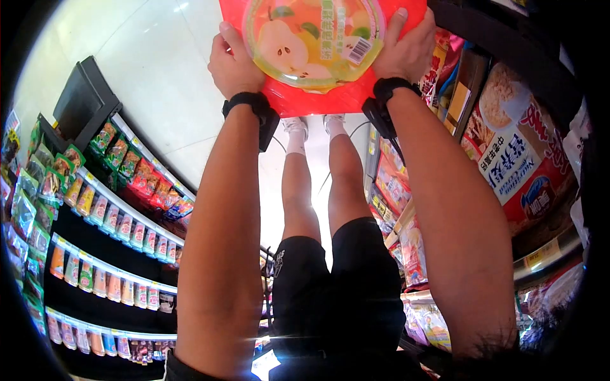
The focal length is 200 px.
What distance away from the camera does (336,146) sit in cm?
68.5

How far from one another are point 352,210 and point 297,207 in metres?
0.246

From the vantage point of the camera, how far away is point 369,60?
0.194 m

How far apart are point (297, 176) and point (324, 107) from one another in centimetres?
44.2

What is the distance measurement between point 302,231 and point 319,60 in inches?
19.86

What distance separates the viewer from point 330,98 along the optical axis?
285 millimetres

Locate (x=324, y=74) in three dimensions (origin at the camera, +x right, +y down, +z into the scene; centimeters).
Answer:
(3.3, -13.9, 22.0)

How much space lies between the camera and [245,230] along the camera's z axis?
0.161 m

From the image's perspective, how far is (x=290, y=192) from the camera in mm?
698

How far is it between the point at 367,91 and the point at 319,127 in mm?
646

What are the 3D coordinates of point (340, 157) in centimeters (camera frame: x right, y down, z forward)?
(13.4, -8.3, 61.5)

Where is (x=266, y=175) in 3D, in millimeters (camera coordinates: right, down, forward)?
(-204, -52, 1222)

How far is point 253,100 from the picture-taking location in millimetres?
223

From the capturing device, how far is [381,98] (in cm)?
22.2

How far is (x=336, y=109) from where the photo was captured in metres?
0.301

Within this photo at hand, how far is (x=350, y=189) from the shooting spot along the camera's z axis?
0.493 meters

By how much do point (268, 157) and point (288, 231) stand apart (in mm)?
730
